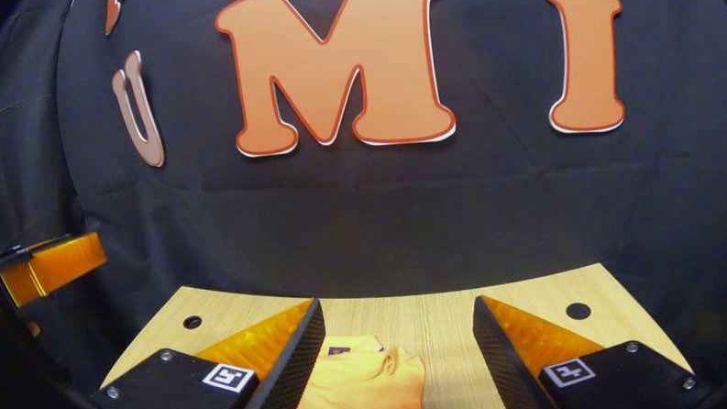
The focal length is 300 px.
Between the light wooden table at pixel (444,320) and the black cloth wall at pixel (389,211), what's the distance in inches? Return JSON. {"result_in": 10.4}
For this image, determine the depth of the light wooden table at pixel (444,320). Measure in inches. Return JSON. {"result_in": 20.1}
Camera distance of the black cloth wall at pixel (389,211) in inches? Return JSON. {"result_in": 19.5}
Does the spot at (153,270) appear closer to the camera than the spot at (393,344) in this picture? Return JSON. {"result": false}
Which is nearer to the camera, would you say: the spot at (212,47) or the spot at (536,228)? Return JSON. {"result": "spot at (212,47)"}
Please report the distance between the lens and the spot at (236,74). Measure in inches. Return JSON. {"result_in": 15.9}
What's the z-distance of the spot at (145,175) from the camera in inches? Return JSON. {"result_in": 21.5}
